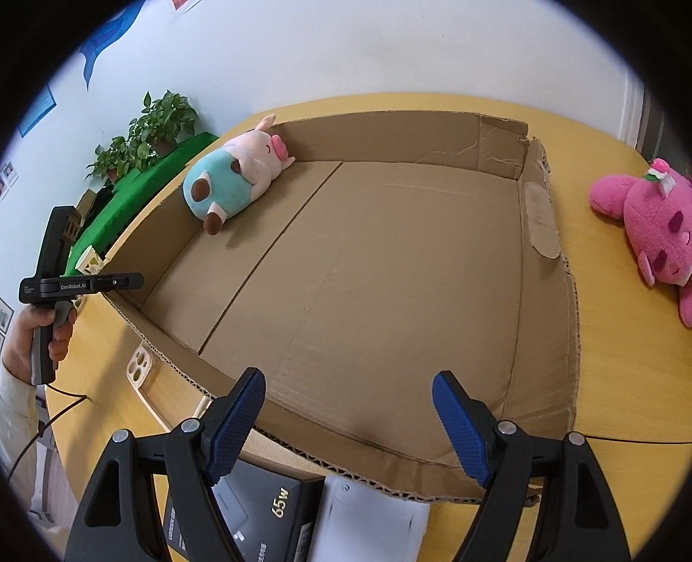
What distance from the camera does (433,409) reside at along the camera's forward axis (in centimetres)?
16.3

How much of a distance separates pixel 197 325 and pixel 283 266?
0.378ft

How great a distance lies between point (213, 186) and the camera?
0.291 meters

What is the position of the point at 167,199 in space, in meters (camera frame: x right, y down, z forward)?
(-0.258, -0.144, 0.296)

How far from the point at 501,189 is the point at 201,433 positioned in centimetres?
34.6

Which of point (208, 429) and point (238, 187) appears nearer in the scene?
point (208, 429)

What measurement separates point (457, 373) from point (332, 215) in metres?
0.215

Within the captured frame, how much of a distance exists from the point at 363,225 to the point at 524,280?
0.553 ft

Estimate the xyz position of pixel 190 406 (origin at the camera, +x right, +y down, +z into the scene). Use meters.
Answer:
(-0.153, 0.103, 0.210)

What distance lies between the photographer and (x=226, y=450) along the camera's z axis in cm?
6.8

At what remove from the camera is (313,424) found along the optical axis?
16.7cm

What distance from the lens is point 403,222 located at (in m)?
0.263

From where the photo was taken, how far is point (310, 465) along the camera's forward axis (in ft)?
0.535

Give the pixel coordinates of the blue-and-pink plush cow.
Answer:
[234, 182]

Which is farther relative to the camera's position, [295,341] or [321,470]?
[295,341]

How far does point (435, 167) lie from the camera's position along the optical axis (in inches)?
12.08

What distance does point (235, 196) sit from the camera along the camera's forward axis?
0.316m

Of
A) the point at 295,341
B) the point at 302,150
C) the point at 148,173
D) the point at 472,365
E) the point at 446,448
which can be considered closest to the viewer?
the point at 446,448
